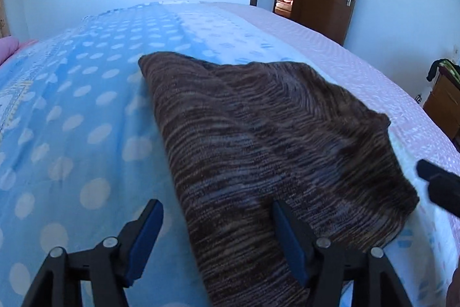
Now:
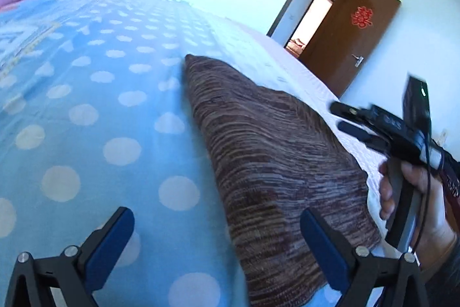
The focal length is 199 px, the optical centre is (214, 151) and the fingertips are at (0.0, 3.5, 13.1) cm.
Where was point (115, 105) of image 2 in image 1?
[86, 146]
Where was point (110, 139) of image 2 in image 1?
[84, 185]
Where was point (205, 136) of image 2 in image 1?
[168, 153]
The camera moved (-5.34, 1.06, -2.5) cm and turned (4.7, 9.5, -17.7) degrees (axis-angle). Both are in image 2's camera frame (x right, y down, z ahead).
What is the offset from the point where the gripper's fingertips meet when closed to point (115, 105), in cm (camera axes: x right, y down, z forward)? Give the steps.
Same point in image 1: (86, 146)
Lens distortion: too large to triangulate
Depth ≈ 17.4 cm
Right of the camera ≈ -9.7 cm
Down from the camera ≈ -4.5 cm
Offset = (right, down, depth) − fingertips = (-9.7, -4.5, 17.4) − (0.0, 3.5, 13.1) = (-9.7, -8.0, 4.3) cm
Is that point where the fingertips would close? no
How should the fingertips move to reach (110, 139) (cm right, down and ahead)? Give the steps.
Same point in image 1: (84, 185)
Lens distortion: too large to triangulate
Depth ≈ 14.5 cm
Right of the camera ≈ -8.4 cm
Down from the camera ≈ -0.9 cm
Offset = (right, down, depth) − fingertips = (-8.4, -0.9, 14.5) − (0.0, 3.5, 13.1) = (-8.4, -4.4, 1.4) cm
Is that point where the fingertips would close? no
